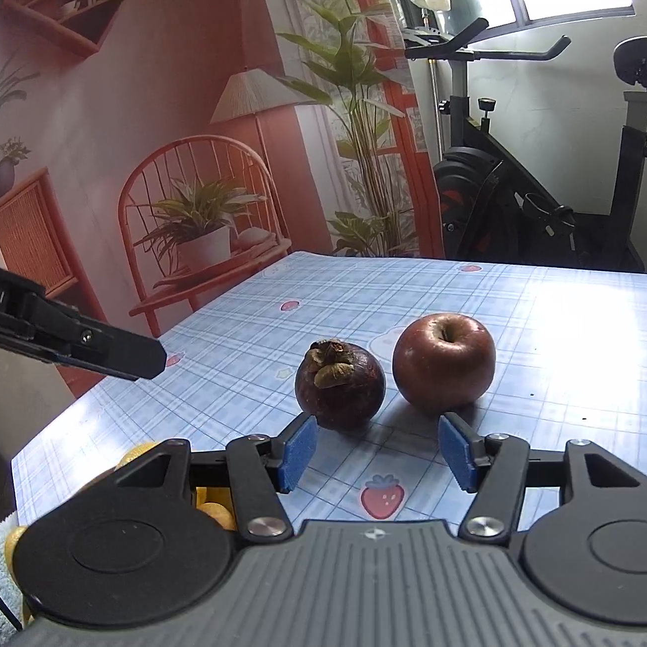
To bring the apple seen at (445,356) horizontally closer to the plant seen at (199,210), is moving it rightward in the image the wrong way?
yes
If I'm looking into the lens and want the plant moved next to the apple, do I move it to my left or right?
left
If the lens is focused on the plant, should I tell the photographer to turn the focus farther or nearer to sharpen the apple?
nearer
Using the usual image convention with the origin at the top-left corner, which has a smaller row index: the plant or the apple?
the plant
